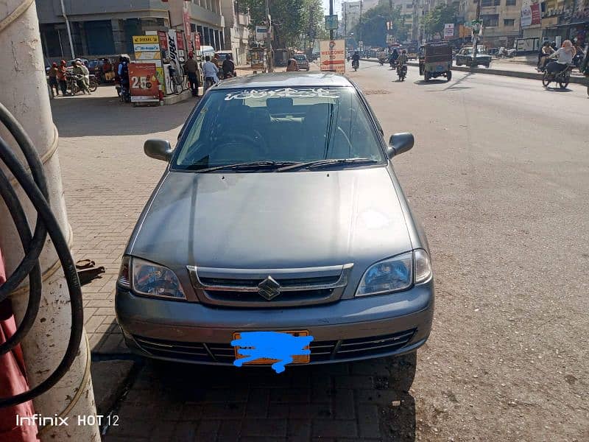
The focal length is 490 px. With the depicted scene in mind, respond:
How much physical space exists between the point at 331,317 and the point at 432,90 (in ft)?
70.8

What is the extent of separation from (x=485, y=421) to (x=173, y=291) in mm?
1759

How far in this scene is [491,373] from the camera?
292 centimetres

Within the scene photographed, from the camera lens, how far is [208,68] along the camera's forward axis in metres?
20.1

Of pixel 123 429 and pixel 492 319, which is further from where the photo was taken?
pixel 492 319

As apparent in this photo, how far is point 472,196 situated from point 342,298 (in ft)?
14.7

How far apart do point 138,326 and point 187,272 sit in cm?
38

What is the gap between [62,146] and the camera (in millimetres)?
11180

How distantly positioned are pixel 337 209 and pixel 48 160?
1732 millimetres

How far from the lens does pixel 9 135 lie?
1.50 m

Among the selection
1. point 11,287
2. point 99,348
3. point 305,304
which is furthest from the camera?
point 99,348

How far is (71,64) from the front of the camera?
1159 inches

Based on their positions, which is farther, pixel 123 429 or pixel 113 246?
pixel 113 246

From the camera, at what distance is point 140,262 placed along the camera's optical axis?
8.86ft

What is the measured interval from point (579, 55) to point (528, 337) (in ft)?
105

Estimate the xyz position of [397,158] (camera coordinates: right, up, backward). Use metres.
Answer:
(1.86, 1.12, -8.82)

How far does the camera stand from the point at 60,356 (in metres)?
1.74

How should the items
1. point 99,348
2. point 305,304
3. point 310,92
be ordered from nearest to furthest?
point 305,304, point 99,348, point 310,92

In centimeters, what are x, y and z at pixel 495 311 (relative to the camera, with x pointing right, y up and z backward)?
(147, -66, -359)

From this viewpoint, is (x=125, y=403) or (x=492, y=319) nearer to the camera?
(x=125, y=403)

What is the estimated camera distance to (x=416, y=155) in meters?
9.02

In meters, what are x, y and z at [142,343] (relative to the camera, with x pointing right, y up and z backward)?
(-0.82, -0.66, -2.64)

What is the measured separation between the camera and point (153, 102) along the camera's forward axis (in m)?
18.4
